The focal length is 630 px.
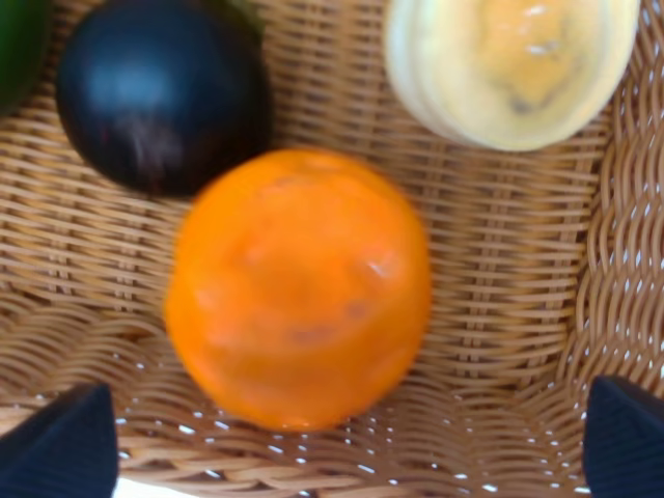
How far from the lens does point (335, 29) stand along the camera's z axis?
0.746 feet

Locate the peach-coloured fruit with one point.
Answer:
(508, 64)

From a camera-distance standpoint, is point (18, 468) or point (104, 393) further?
point (104, 393)

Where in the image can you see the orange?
(299, 285)

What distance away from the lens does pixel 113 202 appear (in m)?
0.228

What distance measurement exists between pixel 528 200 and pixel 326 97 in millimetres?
81

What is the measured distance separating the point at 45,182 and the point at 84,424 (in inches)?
5.84

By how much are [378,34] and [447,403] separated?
0.431ft

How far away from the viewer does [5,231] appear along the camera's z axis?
0.227 meters

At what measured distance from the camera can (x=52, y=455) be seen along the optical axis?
96mm

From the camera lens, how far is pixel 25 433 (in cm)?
9.6

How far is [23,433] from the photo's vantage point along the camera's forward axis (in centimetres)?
9.7

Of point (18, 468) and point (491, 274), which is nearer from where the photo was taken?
point (18, 468)

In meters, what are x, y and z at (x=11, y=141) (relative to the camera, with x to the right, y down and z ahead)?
(-0.117, -0.039, 0.231)

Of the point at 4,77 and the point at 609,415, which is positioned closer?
the point at 609,415

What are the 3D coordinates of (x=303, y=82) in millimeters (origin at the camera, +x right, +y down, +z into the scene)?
(-11, -60, 228)

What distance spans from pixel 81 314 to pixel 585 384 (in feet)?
0.563

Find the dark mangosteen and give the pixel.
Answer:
(161, 92)

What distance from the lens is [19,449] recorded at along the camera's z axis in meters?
0.092

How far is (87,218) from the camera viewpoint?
22.7 centimetres
